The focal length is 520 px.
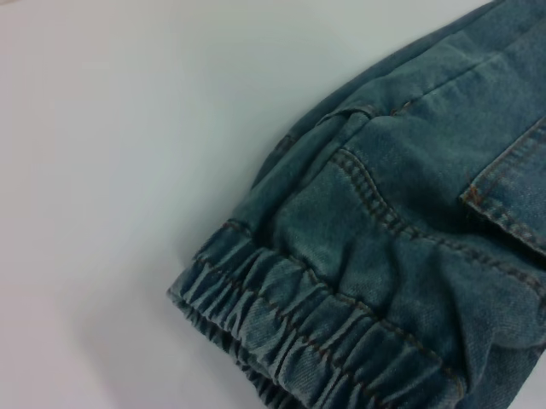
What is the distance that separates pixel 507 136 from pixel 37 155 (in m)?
0.24

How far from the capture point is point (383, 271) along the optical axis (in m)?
0.22

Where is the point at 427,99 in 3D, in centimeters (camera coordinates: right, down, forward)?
(8.3, -5.6, 27.1)

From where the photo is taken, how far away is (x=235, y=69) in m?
0.30

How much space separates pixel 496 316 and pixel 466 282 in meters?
0.02

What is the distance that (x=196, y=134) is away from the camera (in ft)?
0.90

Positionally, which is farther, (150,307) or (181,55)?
(181,55)

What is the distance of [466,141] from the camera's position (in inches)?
10.34

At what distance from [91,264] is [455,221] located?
6.50 inches

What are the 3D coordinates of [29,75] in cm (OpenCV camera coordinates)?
(-12.5, -7.0, 27.7)

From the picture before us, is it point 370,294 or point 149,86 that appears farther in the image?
point 149,86

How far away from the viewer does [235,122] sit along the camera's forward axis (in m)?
0.28

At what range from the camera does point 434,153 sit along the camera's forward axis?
0.25 metres

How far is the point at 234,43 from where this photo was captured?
30.9 centimetres

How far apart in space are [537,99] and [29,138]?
270 mm

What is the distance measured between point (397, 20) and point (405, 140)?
125 millimetres

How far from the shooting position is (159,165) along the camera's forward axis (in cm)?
26.3

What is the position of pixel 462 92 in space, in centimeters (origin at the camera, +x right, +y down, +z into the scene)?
(10.4, -6.1, 28.0)

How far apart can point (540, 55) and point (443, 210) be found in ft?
0.47

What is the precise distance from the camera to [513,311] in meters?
0.21
